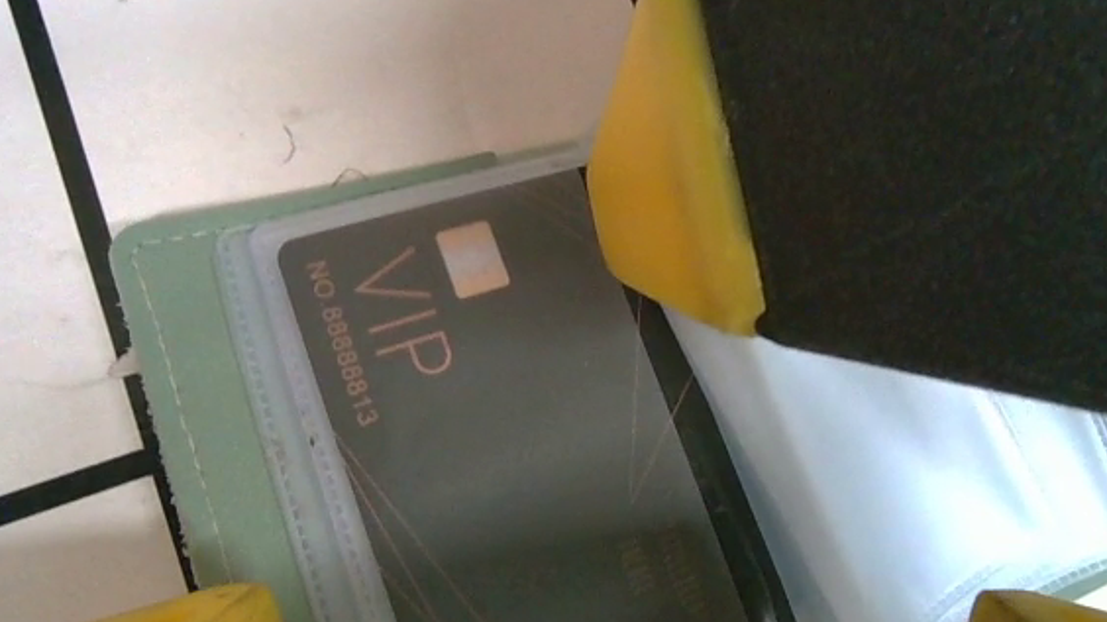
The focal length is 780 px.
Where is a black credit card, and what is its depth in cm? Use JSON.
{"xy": [587, 599], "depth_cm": 11.0}
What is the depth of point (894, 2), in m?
0.06
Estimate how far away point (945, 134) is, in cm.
5.5
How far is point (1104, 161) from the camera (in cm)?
5.0
